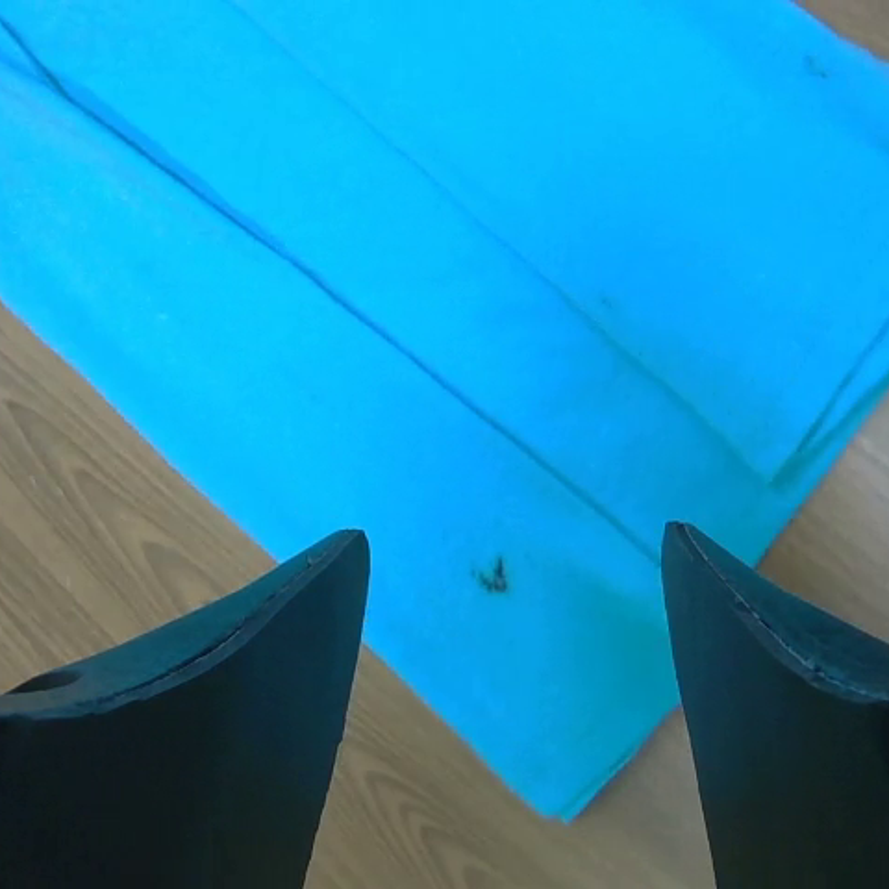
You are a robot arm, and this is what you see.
Follow the gripper's pointing line: does it get within 1.9 inches of the cloth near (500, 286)? Write 1 for yes and 0 for no.
1
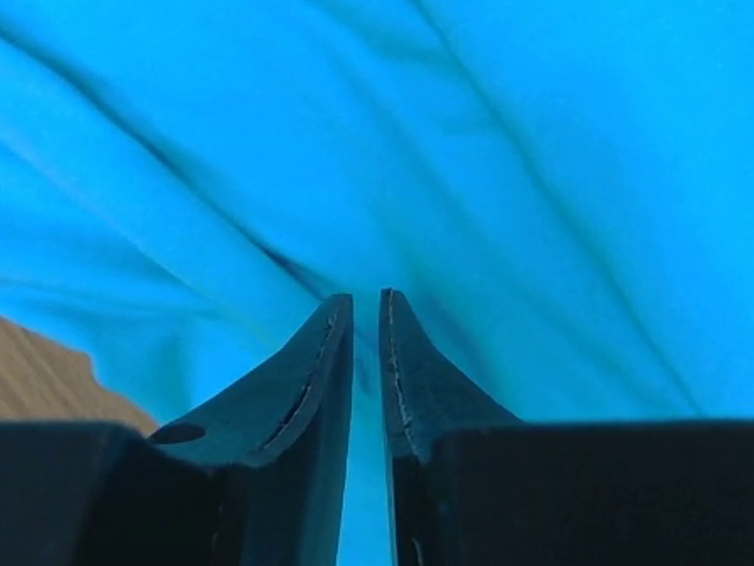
Follow the gripper's pointing line: does it get within 1 inch of the cloth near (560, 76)? Write 1 for yes and 0 for no.
0
